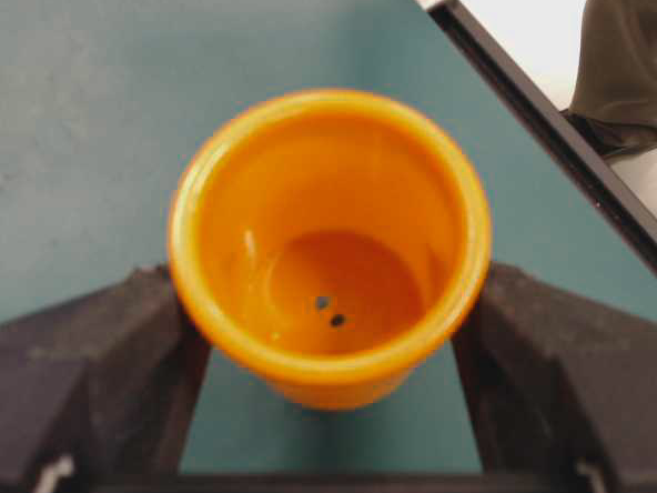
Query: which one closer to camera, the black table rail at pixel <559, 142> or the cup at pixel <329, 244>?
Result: The cup.
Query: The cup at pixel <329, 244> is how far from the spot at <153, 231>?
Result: 55mm.
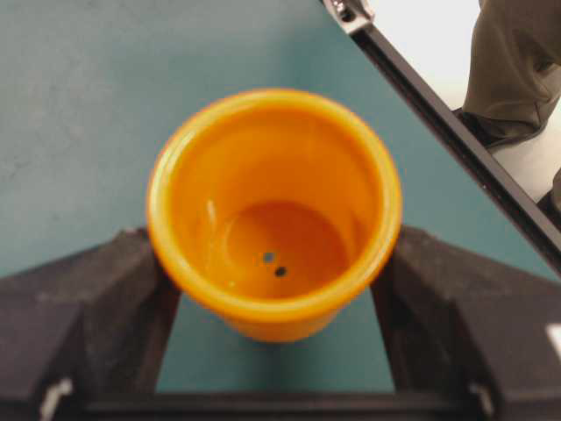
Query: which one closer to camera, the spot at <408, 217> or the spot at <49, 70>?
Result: The spot at <408, 217>.
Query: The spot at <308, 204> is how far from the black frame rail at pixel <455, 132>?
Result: 72mm.
